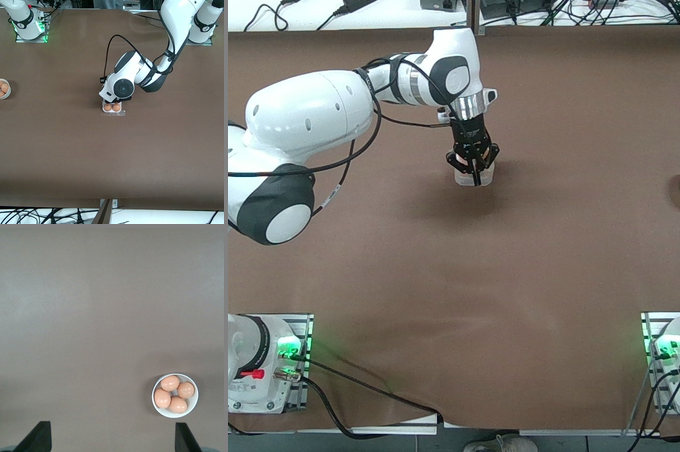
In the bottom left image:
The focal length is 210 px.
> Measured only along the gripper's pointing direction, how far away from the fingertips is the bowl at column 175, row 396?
37.6 centimetres.
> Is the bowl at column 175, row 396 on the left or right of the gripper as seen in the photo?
Right.
